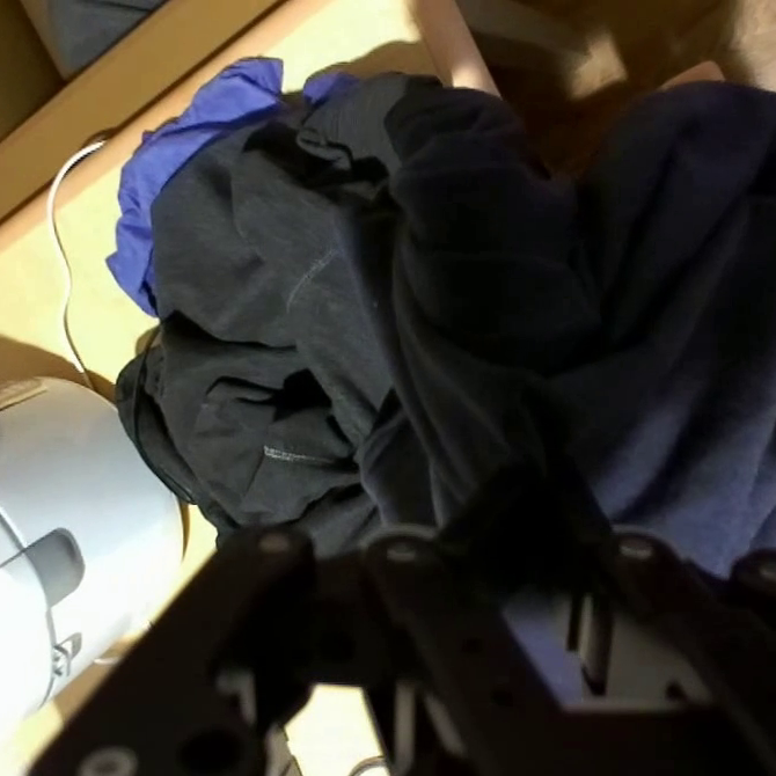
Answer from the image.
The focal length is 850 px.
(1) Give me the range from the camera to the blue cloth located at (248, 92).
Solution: 25.1 in.
